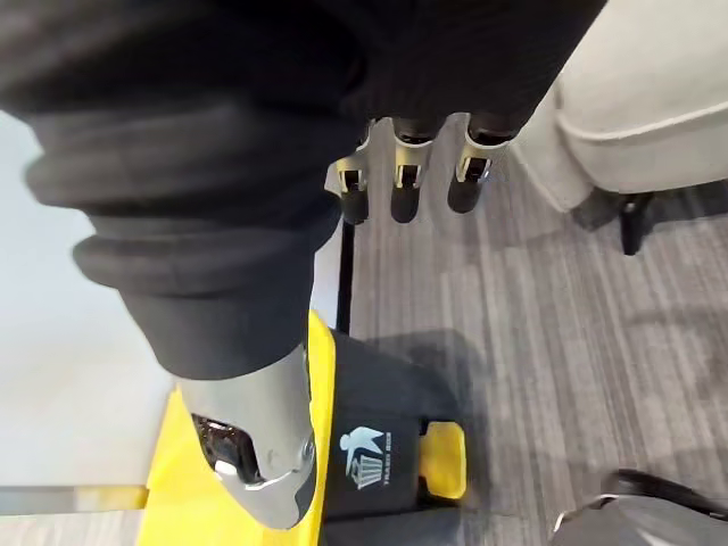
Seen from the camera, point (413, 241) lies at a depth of 37.9in.
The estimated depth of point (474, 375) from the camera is 28.0in.
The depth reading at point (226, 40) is 1.5in.
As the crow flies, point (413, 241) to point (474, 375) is 16.1in.
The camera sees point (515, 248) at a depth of 29.6in.
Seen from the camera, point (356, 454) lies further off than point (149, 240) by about 15.6in.
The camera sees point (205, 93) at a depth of 1.6in.
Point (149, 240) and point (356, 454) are 18.0in apart.
